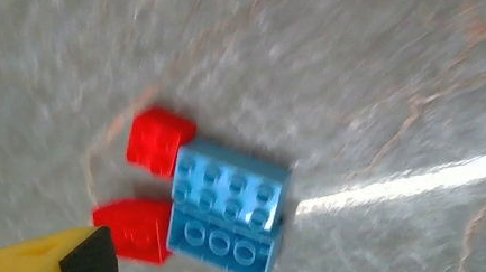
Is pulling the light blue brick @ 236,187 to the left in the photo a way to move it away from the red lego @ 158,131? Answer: no
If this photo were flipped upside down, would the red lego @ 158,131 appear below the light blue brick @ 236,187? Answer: yes
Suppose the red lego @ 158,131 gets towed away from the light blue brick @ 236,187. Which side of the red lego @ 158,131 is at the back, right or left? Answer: right
